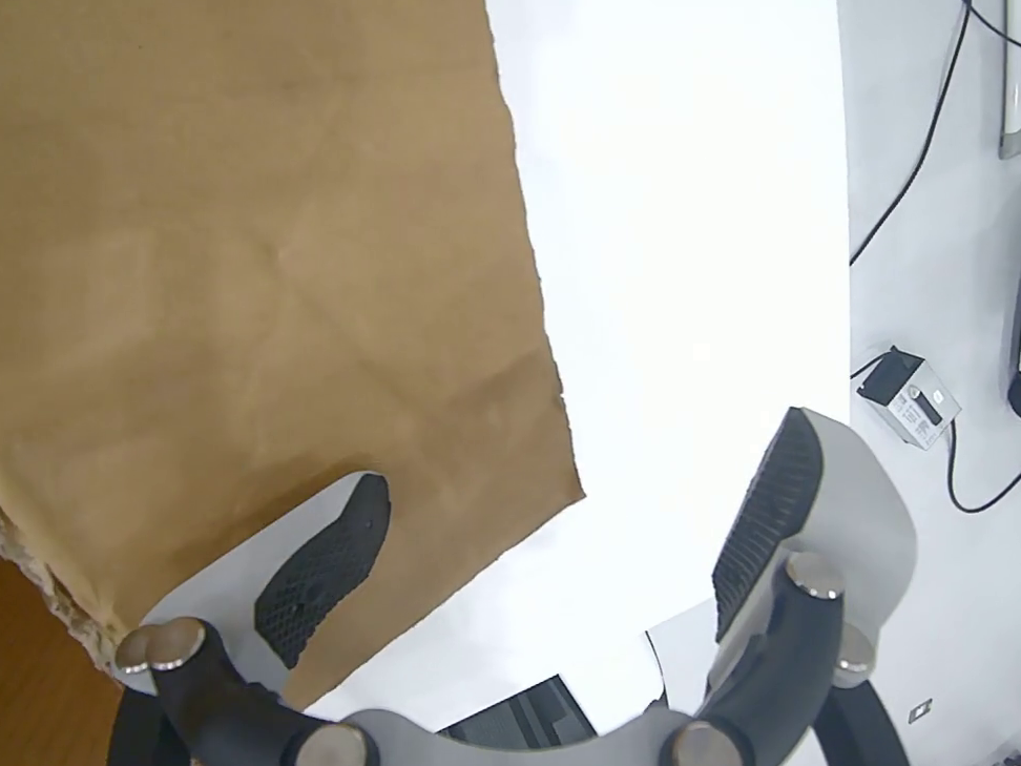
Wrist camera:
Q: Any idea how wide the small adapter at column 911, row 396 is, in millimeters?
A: 147 mm
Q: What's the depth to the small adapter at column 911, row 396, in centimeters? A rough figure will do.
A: 103 cm
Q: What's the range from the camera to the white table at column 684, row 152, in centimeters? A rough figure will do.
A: 24 cm
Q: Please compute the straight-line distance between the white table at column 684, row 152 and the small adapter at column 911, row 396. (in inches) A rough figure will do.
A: 42 in
